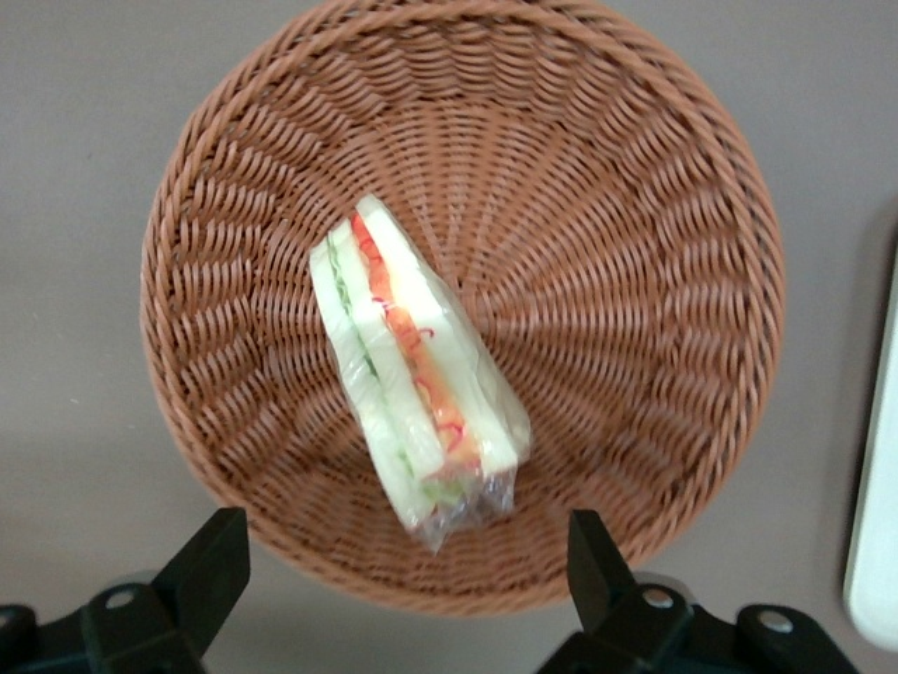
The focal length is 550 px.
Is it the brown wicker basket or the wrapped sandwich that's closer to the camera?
The wrapped sandwich
